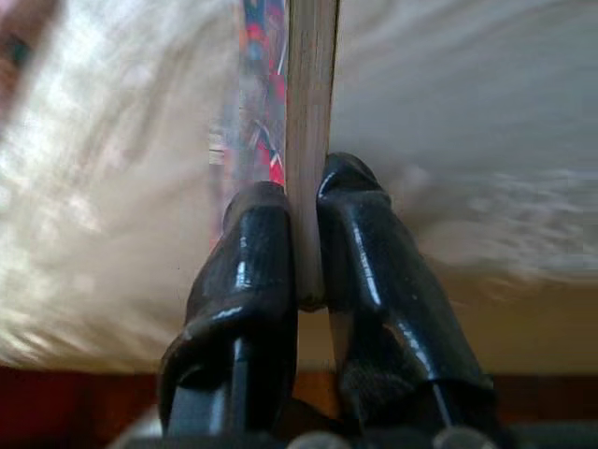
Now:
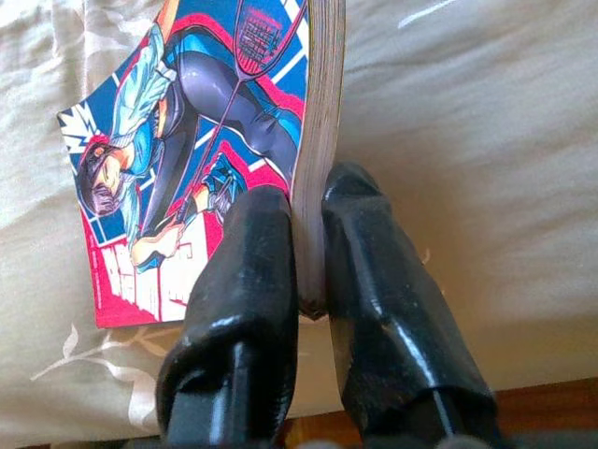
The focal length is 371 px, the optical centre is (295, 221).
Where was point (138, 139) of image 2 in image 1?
hidden
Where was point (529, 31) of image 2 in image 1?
out of view
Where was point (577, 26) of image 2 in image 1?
out of view
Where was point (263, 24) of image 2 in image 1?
out of view
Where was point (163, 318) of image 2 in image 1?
hidden
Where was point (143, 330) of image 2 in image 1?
hidden
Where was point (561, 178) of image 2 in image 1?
out of view
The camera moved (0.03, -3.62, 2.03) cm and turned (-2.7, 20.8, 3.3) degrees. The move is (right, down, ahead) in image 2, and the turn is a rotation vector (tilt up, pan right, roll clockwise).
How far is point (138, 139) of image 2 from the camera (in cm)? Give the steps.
Match in image 1: hidden, so can't triangulate
Depth by eye ≈ 20.8 cm
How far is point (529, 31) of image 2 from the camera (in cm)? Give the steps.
Match in image 1: out of view, so can't triangulate
Depth by eye ≈ 14.3 cm
